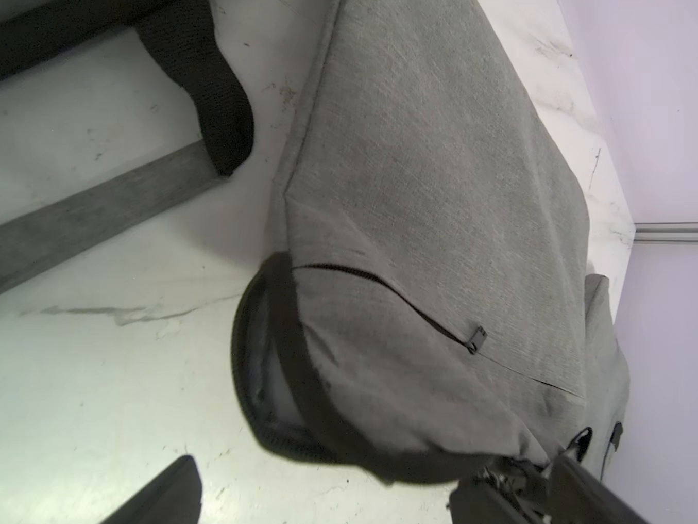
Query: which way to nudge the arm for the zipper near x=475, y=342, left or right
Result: right
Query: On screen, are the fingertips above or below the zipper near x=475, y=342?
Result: below
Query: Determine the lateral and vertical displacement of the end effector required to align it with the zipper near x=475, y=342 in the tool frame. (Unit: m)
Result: right by 0.064 m / down by 0.055 m
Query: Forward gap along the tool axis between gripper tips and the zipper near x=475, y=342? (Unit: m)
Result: 0.131 m
